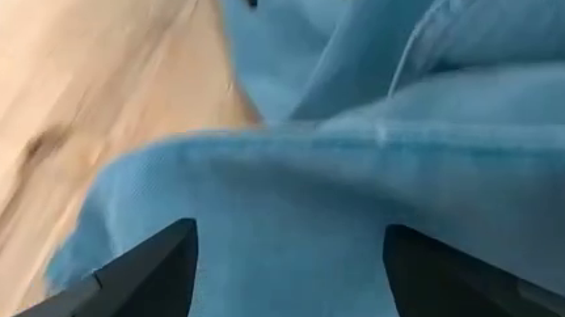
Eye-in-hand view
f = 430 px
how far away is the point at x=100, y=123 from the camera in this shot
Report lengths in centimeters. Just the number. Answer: 24.9
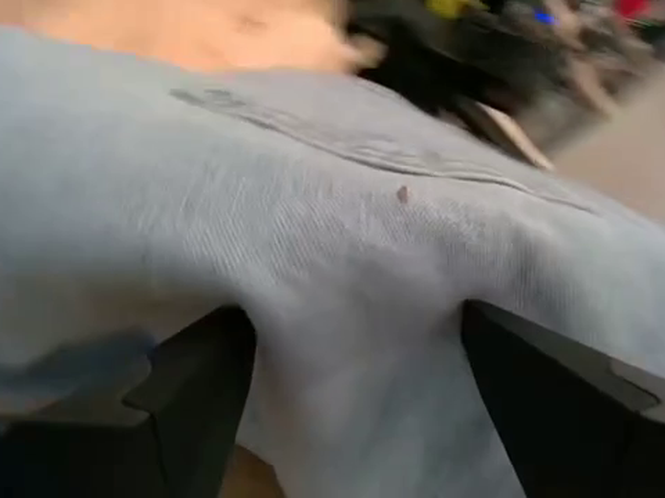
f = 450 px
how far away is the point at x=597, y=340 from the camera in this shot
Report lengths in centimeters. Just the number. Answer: 10.7
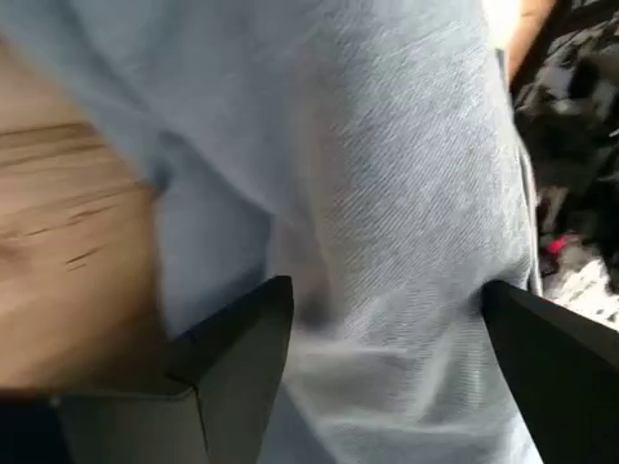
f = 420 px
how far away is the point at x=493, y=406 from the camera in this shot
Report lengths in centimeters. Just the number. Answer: 11.3
